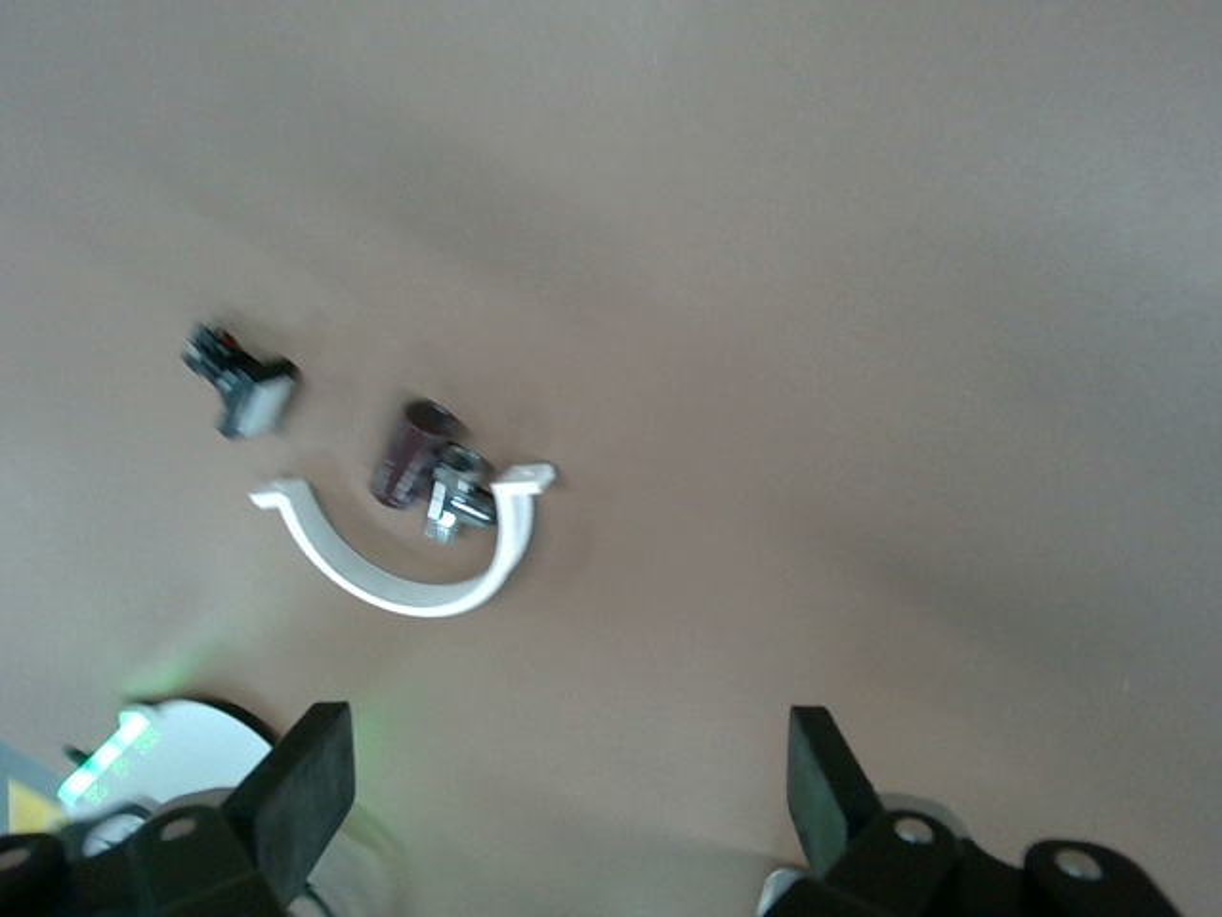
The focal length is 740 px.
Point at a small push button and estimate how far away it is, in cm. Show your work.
Position in the image: (237, 375)
Edge pixels: (186, 364), (284, 412)
Size in pixels = √((284 - 186)² + (412 - 364)²) = 109 px
Physical size ≈ 6.1 cm
Depth = focal length · physical size / size in pixels = 740 · 6.1 / 109 = 41.4 cm
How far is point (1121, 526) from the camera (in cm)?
34.6
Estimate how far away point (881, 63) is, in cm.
29.3
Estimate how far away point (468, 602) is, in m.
0.450
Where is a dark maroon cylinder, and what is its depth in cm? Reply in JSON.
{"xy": [409, 451], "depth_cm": 40.8}
